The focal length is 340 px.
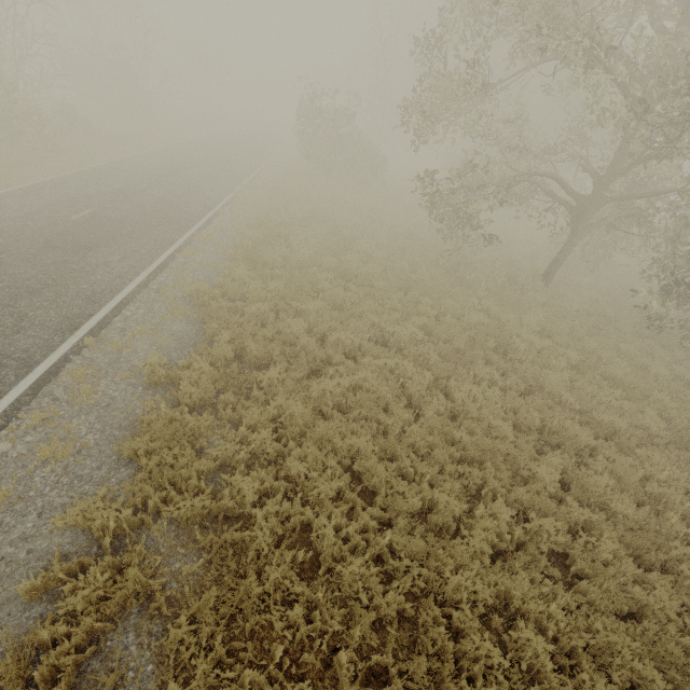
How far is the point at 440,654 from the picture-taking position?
14.0 feet

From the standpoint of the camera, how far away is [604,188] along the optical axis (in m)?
12.4

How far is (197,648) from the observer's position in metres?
3.74

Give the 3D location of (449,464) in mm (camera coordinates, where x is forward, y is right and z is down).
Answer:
(6375, 1922, 2201)

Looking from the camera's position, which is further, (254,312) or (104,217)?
(104,217)

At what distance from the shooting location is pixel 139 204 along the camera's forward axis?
46.5 ft

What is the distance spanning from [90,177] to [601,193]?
21.6m

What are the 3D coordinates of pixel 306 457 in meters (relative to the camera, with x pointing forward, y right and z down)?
(6.00, -0.67, 1.96)

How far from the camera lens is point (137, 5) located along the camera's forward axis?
31766 millimetres

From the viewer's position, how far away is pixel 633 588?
16.6ft

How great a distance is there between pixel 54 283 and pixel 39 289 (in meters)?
0.41

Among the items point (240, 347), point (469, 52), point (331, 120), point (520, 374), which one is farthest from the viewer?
point (469, 52)

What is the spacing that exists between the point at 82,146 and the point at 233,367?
23.9m

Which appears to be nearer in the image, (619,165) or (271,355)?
(271,355)

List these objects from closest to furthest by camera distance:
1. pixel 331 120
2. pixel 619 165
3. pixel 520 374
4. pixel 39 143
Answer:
1. pixel 520 374
2. pixel 619 165
3. pixel 39 143
4. pixel 331 120

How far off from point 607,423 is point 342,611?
7.21 meters

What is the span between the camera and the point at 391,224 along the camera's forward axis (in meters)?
19.4

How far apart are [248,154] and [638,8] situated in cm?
2478

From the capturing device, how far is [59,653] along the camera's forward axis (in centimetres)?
343

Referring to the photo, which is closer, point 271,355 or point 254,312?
point 271,355

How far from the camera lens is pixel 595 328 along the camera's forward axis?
12.3m

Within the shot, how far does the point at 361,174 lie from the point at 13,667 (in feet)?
87.4

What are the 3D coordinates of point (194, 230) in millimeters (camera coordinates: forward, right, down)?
(13266, -5783, -4415)
